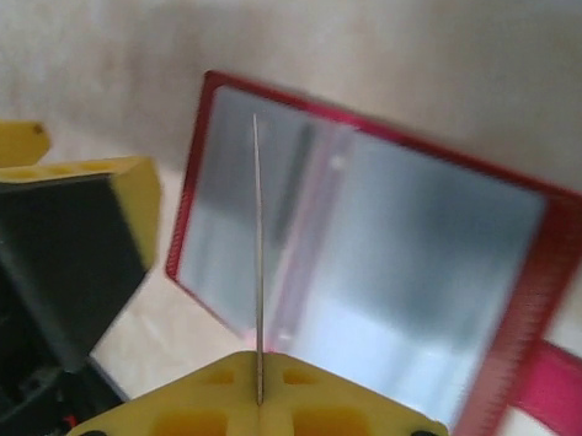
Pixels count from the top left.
point (110, 69) depth estimate (mm) = 277
point (4, 312) depth estimate (mm) = 122
lens-to-point (561, 155) distance (mm) = 129
depth of point (420, 254) (mm) = 159
distance between point (110, 69) and point (561, 155) (mm) = 242
